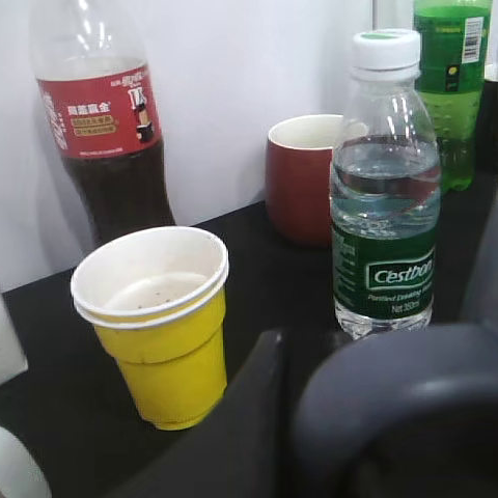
The green bottle, as compared with the yellow paper cup, is found further to the right in the image.
toward the green bottle, the camera-relative depth direction for the yellow paper cup: farther
Toward the yellow paper cup, the green bottle must move in the image in this vertical direction: down.
